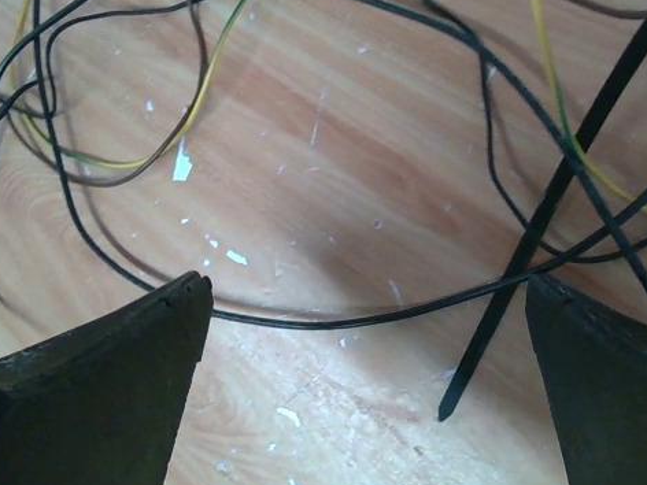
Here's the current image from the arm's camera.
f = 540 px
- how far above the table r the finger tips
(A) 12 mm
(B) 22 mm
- (B) 22 mm
